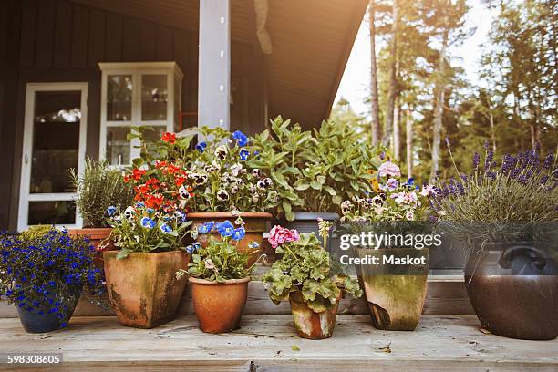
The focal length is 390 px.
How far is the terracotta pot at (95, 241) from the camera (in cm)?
174.6
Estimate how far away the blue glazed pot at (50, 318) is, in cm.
143.0
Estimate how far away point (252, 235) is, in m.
1.755
